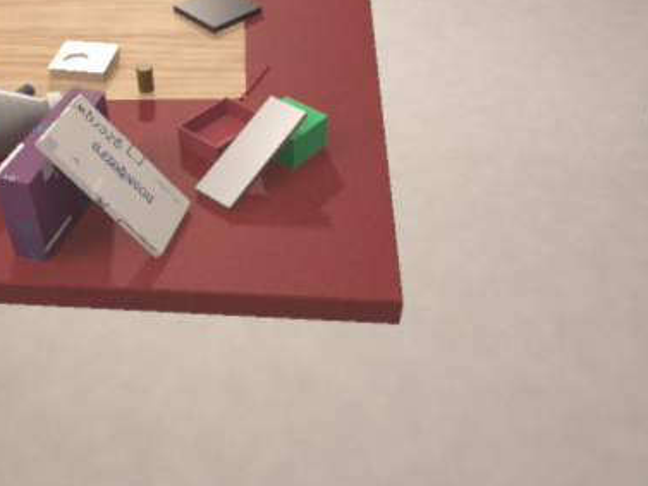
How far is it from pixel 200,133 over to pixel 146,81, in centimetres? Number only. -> 10
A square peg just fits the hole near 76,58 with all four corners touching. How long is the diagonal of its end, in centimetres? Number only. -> 3
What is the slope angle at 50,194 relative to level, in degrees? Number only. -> 90
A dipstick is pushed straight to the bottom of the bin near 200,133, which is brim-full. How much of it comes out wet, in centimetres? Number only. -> 2
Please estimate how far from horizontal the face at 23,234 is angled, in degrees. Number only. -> 90
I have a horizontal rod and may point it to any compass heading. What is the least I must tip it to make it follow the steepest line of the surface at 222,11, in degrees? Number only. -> 1
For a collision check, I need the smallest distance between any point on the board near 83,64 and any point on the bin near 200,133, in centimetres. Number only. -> 14
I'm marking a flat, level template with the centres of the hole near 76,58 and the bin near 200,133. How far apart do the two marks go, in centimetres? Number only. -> 21
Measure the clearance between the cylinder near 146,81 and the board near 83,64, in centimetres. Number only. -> 4
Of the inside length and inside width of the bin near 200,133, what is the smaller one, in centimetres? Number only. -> 5
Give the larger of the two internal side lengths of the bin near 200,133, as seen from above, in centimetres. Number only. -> 7
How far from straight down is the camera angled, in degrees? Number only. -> 46
